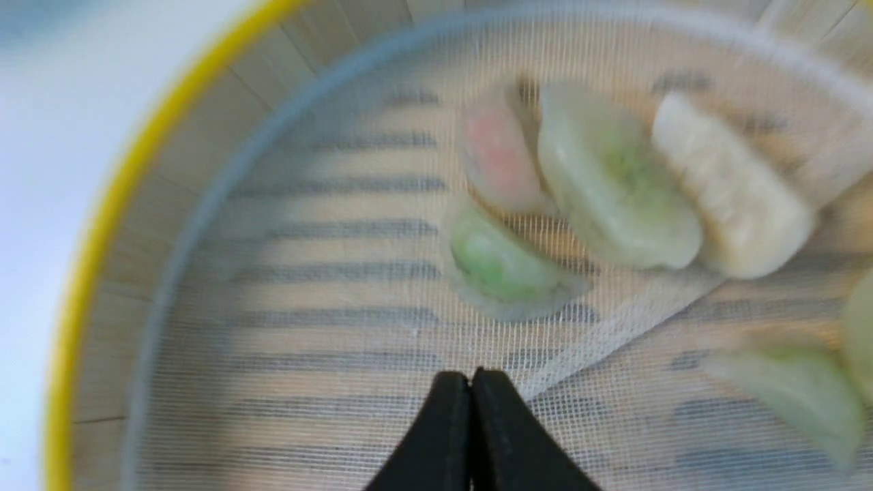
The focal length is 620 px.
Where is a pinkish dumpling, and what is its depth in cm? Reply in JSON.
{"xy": [495, 123], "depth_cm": 17.6}
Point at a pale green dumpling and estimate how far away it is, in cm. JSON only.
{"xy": [625, 206], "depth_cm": 16.1}
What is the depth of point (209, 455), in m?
0.176
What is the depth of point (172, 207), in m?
0.170
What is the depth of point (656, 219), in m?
0.158
